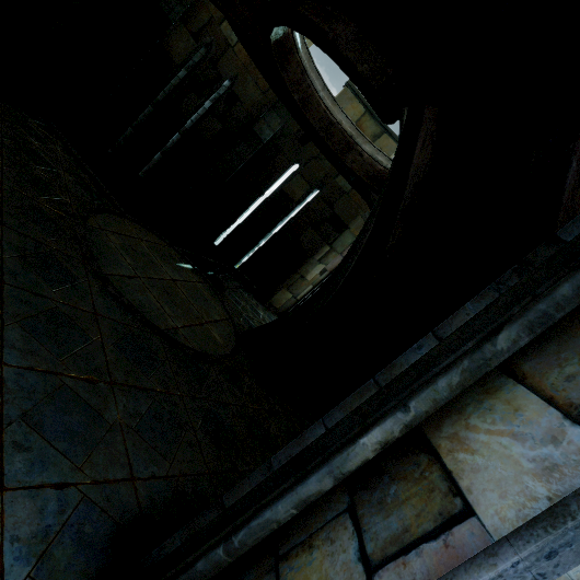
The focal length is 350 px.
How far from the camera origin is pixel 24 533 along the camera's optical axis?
192cm

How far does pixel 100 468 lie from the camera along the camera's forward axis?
257cm

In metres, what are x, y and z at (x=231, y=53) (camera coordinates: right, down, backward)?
(-1.40, -5.59, -8.17)

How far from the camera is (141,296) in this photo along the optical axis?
16.1ft

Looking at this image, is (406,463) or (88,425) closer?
(406,463)

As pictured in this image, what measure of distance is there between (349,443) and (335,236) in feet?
28.3

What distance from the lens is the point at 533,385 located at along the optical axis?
141 centimetres

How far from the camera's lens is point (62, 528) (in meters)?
2.09

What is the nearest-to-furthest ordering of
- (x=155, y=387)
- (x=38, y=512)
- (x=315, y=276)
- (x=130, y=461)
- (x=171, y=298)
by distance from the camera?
(x=38, y=512), (x=130, y=461), (x=155, y=387), (x=171, y=298), (x=315, y=276)

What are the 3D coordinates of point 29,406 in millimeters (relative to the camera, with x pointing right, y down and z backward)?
(-1899, 841, -2448)

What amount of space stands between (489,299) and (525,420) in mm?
615

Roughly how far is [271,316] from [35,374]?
25.8ft

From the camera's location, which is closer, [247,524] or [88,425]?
[247,524]

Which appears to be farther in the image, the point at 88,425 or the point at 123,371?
the point at 123,371

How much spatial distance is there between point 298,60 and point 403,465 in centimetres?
668

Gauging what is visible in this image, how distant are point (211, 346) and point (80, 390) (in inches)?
108

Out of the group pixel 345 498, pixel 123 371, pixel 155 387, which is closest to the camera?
pixel 345 498

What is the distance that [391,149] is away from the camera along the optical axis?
966 cm

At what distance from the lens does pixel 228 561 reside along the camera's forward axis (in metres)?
1.79

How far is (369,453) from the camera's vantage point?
1669 mm

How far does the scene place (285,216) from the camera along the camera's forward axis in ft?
33.2

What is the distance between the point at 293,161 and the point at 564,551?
986cm

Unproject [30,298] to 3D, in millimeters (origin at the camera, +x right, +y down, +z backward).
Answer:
(-2454, 72, -3176)
